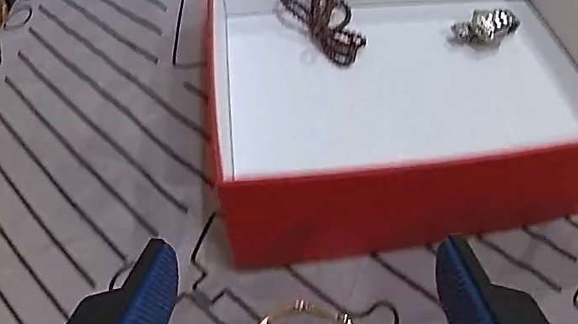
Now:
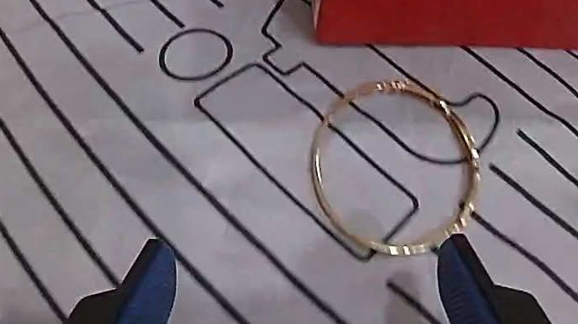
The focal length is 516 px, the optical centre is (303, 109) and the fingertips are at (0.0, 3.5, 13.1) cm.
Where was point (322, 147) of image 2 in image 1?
out of view
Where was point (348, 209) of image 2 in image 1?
out of view
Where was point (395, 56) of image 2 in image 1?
[307, 273]
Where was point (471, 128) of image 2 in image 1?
out of view
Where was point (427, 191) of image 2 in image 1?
out of view
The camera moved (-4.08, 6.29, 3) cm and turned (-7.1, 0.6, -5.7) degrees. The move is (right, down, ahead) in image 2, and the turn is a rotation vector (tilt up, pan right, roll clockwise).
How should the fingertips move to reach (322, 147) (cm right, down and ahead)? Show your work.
Same point in image 1: out of view, so can't triangulate
Depth ≈ 16.3 cm
Right of the camera = (x − centre x) × depth ÷ focal length = (322 − 303) × 16.3 ÷ 516 = 0.6 cm
Down from the camera = (y − centre y) × depth ÷ focal length = (147 − 109) × 16.3 ÷ 516 = 1.2 cm
From the fingertips = (right, down, depth) − fingertips = (0.6, 1.2, 16.3) − (0.0, 3.5, 13.1) = (0.6, -2.3, 3.2) cm
Between the fingers? no
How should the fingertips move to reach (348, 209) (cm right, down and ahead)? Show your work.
Same point in image 1: out of view, so can't triangulate
Depth ≈ 15.1 cm
Right of the camera = (x − centre x) × depth ÷ focal length = (348 − 303) × 15.1 ÷ 516 = 1.3 cm
Down from the camera = (y − centre y) × depth ÷ focal length = (209 − 109) × 15.1 ÷ 516 = 2.9 cm
From the fingertips = (right, down, depth) − fingertips = (1.3, 2.9, 15.1) − (0.0, 3.5, 13.1) = (1.3, -0.6, 2.0) cm
Between the fingers? no
